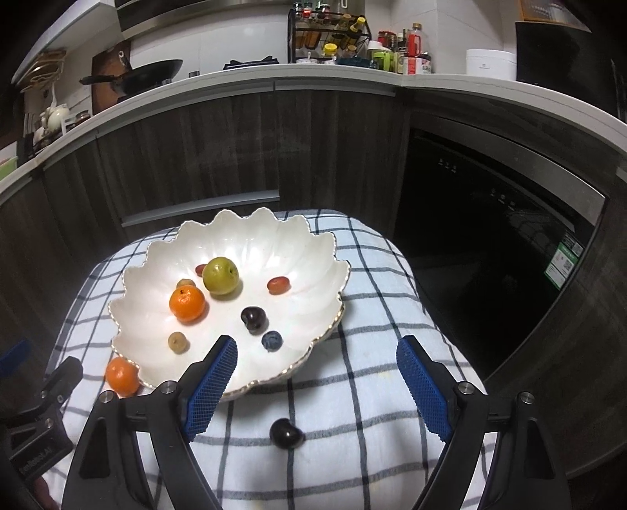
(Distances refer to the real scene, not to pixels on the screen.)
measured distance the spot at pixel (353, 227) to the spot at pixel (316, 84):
44.4 centimetres
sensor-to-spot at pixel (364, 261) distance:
35.8 centimetres
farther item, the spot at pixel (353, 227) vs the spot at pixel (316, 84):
the spot at pixel (316, 84)
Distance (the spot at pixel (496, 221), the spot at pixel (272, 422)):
50.0 centimetres
